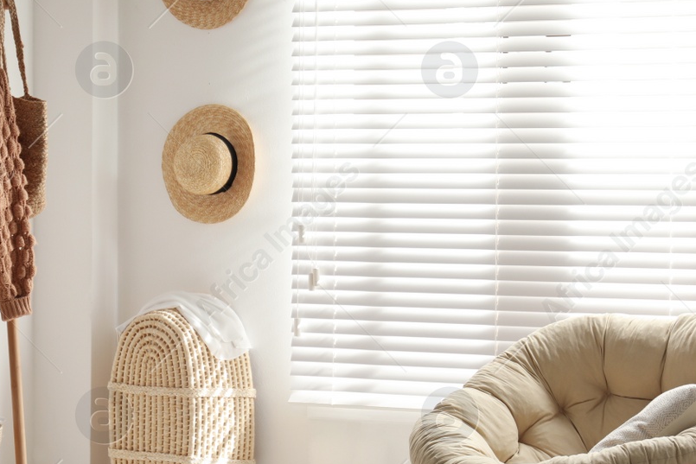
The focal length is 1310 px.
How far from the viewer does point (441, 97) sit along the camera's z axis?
4174 millimetres

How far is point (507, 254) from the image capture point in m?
4.09

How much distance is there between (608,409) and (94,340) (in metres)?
1.86

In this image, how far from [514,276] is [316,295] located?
0.67 m

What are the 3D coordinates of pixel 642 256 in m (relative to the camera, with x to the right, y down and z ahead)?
(0.88, 0.07, 3.95)

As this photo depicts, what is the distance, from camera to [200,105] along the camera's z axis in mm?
4475

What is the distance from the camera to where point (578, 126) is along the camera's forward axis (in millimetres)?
4001

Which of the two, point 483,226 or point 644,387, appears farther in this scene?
point 483,226

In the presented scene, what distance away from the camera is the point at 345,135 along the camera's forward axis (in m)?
4.30

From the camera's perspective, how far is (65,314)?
4502mm

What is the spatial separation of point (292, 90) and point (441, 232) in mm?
703

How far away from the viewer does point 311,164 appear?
14.2 feet

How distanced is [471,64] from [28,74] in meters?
1.60

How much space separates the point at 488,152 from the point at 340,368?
2.79 feet

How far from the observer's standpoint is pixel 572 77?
158 inches

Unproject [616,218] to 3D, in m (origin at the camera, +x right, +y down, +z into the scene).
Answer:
(0.80, -0.04, 3.98)

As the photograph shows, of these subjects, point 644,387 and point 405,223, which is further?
point 405,223

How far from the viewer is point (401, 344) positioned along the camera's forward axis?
421 centimetres

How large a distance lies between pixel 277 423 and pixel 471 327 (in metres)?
0.75

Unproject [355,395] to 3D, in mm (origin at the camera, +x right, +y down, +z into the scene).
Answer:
(25, 533, 4261)
